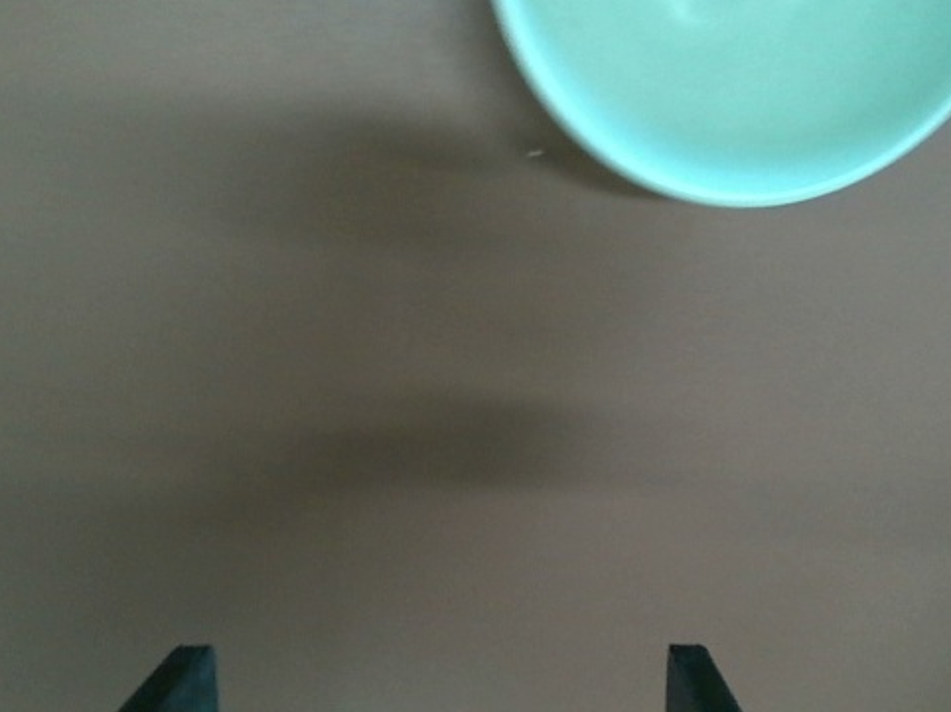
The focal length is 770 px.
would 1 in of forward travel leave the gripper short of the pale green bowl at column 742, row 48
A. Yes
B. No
A.
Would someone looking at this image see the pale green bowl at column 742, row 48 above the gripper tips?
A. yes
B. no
A.
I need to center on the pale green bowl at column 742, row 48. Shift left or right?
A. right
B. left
A.
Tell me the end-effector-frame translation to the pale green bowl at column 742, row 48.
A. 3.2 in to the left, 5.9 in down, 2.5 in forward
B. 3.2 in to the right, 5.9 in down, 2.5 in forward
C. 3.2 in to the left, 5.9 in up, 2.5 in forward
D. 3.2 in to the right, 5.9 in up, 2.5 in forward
D.
